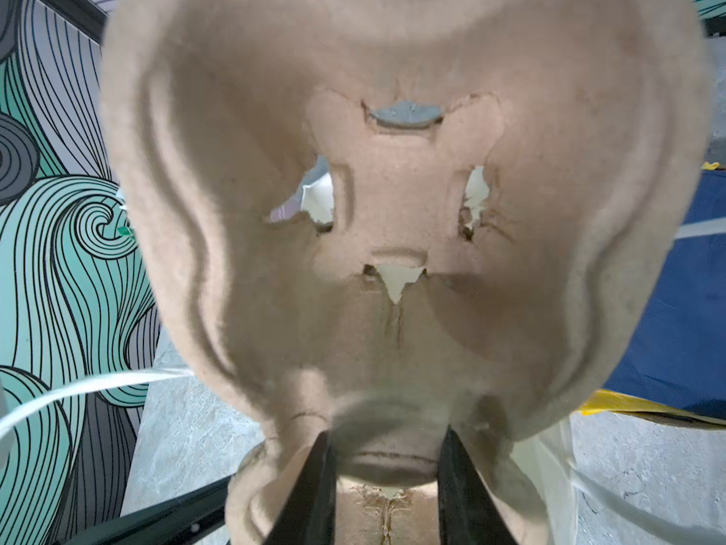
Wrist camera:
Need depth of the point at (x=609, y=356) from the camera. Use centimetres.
about 7.1 centimetres
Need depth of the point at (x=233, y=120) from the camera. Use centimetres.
about 6.6 centimetres
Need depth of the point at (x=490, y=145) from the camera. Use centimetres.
about 7.7 centimetres
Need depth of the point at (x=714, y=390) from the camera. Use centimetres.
about 26.0 centimetres
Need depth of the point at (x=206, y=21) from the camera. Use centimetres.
about 5.3 centimetres
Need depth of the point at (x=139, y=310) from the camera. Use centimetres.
about 60.4 centimetres
